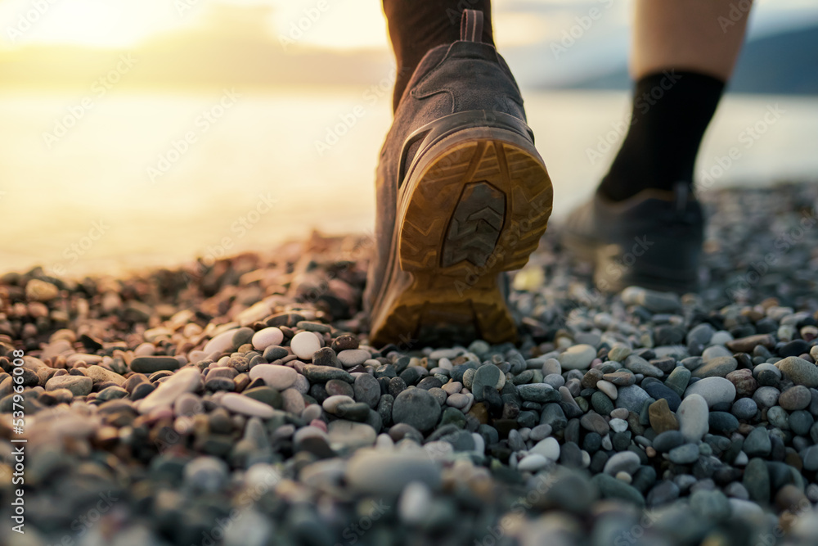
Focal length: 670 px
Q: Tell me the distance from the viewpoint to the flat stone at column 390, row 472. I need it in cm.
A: approximately 26.0 centimeters
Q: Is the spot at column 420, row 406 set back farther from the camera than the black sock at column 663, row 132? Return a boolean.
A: false
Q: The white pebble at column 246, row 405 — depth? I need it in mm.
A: approximately 309 millimeters
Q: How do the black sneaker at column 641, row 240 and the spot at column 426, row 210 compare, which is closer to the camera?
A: the spot at column 426, row 210
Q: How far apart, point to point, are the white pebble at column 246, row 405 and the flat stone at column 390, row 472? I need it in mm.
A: approximately 85 millimeters
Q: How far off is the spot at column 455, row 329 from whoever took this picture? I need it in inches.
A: approximately 17.3 inches
